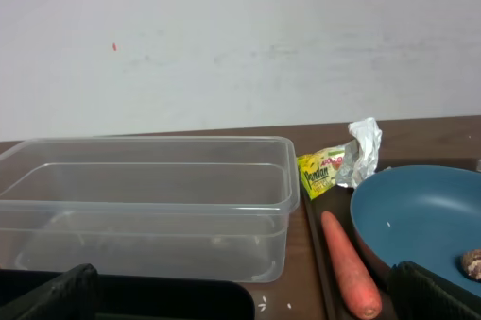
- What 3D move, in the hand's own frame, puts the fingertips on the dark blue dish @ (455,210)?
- 24.0 centimeters to the right, 12.4 centimeters down, 22.3 centimeters forward.
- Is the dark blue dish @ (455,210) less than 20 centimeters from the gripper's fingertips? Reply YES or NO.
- NO.
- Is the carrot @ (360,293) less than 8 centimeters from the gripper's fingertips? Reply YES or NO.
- NO.
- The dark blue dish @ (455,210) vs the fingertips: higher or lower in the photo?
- Higher.
